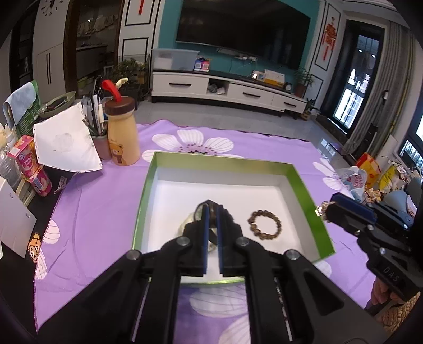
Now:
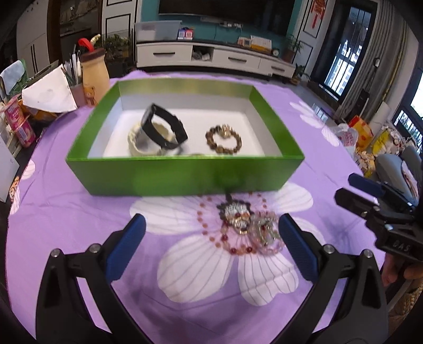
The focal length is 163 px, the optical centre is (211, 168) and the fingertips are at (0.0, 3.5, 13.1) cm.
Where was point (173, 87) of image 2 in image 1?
[213, 164]
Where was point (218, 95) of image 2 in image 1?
[255, 172]
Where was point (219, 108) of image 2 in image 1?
[256, 184]
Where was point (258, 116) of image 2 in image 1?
[295, 197]
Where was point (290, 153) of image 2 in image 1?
[323, 247]
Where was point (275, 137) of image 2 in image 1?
[311, 225]
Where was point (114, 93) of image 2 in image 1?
[153, 167]
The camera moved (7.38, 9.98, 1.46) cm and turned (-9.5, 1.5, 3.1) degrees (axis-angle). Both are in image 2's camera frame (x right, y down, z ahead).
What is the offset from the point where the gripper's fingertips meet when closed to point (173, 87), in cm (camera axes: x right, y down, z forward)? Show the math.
Match in image 1: (213, 164)
Lens distortion: too large to triangulate
Depth by eye ≈ 27.8 cm
Right of the camera ≈ -7.2 cm
Down from the camera ≈ -15.3 cm
From the fingertips = (right, down, depth) - fingertips = (-7.2, -15.3, 27.8) - (0.0, 3.5, 13.1) = (-7.2, -18.8, 14.7) cm
Would closing now pinch that exact spot? no
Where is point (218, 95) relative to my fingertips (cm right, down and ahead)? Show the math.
Match in image 1: (255, 172)
Lens distortion: too large to triangulate
Depth by eye ≈ 30.6 cm
Right of the camera ≈ 1.4 cm
Down from the camera ≈ -14.6 cm
From the fingertips = (right, down, depth) - fingertips = (1.4, -14.6, 30.6) - (0.0, 3.5, 13.1) = (1.4, -18.1, 17.5) cm
Would closing now pinch that exact spot? no
